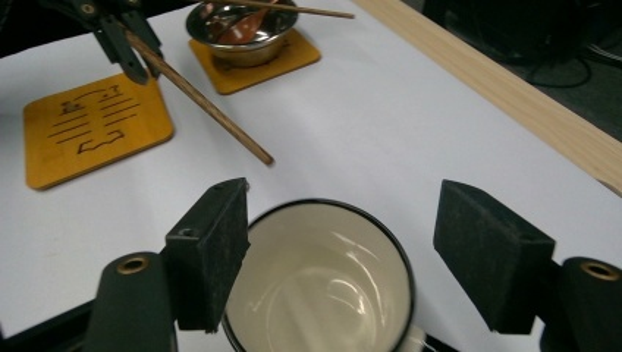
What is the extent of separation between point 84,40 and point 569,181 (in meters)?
0.620

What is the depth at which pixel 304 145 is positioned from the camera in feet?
1.055

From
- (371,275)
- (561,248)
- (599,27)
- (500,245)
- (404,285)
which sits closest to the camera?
(500,245)

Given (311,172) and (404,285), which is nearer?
(404,285)

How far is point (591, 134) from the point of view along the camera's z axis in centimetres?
34.5

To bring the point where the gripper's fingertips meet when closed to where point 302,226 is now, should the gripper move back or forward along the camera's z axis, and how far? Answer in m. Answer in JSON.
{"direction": "forward", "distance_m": 0.071}

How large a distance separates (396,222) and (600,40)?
1878mm

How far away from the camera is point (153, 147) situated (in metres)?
0.329

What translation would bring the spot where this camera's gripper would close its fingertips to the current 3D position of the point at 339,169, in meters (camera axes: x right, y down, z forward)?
(0.018, -0.013, 0.190)

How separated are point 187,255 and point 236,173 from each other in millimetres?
242

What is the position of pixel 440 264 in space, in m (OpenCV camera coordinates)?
(0.100, 0.068, 0.245)

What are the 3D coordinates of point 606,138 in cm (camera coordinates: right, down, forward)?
(31.8, -4.0, 34.1)

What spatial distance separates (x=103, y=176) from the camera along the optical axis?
12.20 inches

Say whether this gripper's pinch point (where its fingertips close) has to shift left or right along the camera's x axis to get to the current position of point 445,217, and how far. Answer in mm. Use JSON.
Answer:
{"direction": "right", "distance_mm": 32}

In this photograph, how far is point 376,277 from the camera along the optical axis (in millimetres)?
177

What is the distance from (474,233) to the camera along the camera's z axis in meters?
0.081

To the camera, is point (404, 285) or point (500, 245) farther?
point (404, 285)

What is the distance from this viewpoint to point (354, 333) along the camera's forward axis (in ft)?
0.701

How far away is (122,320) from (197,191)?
0.835 feet

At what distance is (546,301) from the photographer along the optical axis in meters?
0.067

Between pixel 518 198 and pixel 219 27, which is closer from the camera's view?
pixel 518 198

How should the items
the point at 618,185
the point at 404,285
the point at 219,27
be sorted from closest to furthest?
the point at 404,285 < the point at 618,185 < the point at 219,27

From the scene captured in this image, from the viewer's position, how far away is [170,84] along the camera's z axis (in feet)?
1.281

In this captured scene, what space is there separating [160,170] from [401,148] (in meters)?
0.237

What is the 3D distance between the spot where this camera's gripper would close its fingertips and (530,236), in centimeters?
6.0

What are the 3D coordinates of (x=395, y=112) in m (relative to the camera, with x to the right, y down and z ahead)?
(0.092, -0.069, 0.346)

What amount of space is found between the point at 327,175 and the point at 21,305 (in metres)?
0.261
